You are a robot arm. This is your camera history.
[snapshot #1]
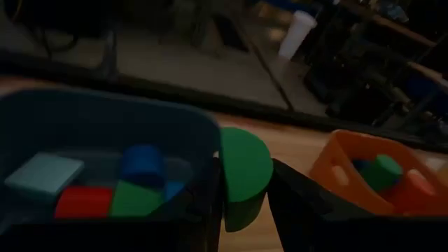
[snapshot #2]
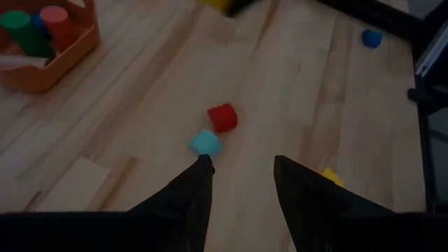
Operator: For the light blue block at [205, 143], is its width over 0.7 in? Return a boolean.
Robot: True
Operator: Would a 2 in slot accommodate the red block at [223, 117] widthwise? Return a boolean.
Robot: True
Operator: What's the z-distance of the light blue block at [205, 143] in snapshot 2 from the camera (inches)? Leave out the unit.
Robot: 11.4
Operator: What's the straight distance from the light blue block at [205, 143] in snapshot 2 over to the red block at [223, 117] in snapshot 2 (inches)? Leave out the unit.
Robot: 1.8
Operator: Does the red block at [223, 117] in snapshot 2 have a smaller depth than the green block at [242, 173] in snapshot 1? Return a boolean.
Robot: False
